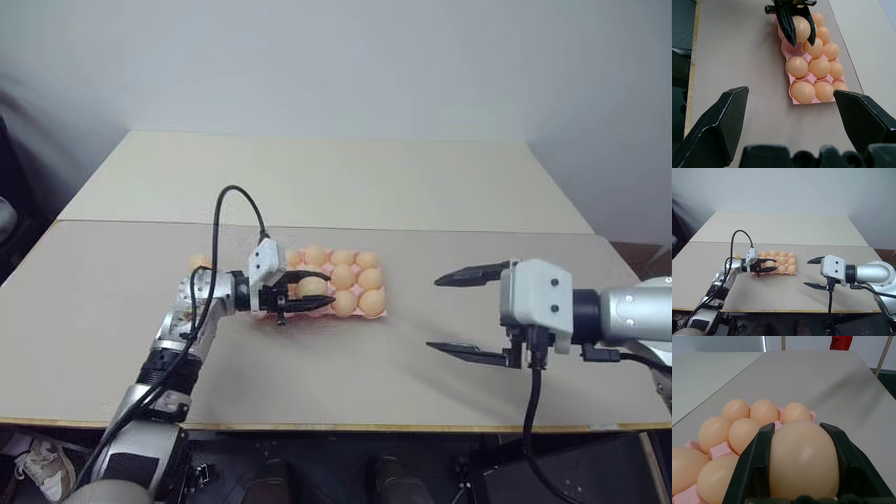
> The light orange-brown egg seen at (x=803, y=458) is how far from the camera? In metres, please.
Around 0.064 m
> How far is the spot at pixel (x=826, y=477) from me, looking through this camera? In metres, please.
Around 0.063 m
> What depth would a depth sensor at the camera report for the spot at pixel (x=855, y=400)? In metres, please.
Around 0.254 m
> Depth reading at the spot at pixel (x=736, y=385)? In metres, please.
Around 0.338 m
